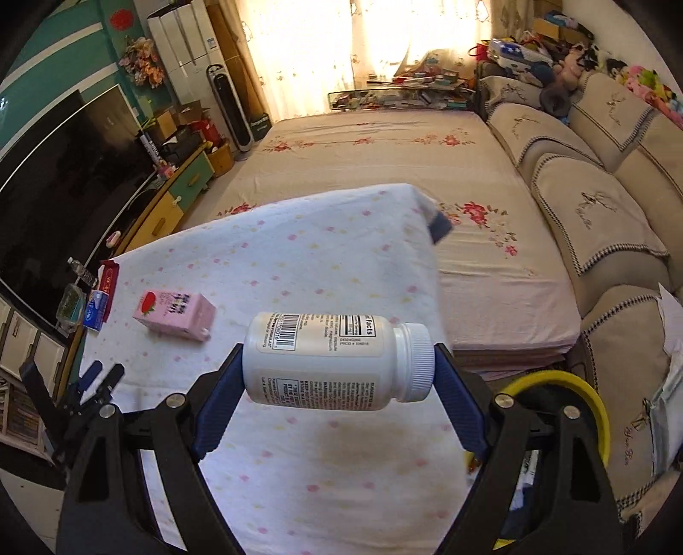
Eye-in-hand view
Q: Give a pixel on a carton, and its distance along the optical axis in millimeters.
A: x=175, y=313, 261 mm
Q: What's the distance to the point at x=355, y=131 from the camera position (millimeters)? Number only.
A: 1653
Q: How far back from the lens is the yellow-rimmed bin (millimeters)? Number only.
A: 218
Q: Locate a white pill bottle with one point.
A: x=325, y=372
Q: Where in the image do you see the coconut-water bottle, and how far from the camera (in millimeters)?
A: not visible
